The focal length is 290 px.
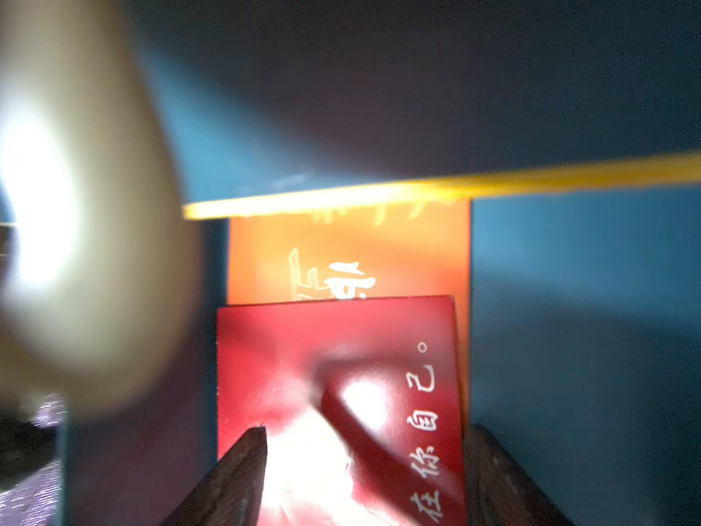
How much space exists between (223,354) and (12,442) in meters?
0.088

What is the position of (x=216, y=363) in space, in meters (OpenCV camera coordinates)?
(-0.057, 0.040, 0.127)

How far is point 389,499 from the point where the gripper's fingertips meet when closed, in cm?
2.6

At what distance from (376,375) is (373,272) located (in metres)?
0.034

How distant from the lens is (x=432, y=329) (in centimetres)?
9.8

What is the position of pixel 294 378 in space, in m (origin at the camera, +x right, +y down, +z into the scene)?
(-0.021, 0.041, 0.113)

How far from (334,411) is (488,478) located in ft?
0.175

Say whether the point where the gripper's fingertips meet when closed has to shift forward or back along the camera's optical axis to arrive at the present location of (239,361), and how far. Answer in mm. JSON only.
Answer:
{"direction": "forward", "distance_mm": 27}

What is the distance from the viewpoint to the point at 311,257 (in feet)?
0.371

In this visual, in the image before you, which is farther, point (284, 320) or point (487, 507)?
point (284, 320)

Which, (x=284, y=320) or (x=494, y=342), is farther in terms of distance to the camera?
(x=284, y=320)

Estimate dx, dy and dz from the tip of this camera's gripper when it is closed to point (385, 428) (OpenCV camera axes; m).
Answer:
(0.009, 0.001, 0.007)

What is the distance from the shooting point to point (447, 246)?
0.098 meters

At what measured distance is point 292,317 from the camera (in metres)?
0.114

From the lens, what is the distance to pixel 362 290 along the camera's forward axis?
106 millimetres

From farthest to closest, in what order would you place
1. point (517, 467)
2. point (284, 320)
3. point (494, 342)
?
point (284, 320) > point (494, 342) > point (517, 467)

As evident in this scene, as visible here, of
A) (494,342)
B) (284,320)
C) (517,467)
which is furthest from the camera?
(284,320)

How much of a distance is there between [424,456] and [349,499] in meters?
0.032

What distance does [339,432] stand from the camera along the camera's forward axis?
0.106 metres

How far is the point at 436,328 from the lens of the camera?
0.320 feet

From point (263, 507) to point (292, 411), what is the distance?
0.121 feet

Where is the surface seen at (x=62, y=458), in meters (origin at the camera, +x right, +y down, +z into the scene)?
(-0.084, 0.054, 0.088)

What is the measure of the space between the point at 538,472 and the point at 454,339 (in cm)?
4.4

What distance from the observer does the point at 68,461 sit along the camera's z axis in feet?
0.290

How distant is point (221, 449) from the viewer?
0.396 ft

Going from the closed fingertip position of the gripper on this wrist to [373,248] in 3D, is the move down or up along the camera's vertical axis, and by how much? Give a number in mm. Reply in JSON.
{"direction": "up", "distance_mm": 57}

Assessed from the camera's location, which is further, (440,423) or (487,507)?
(440,423)
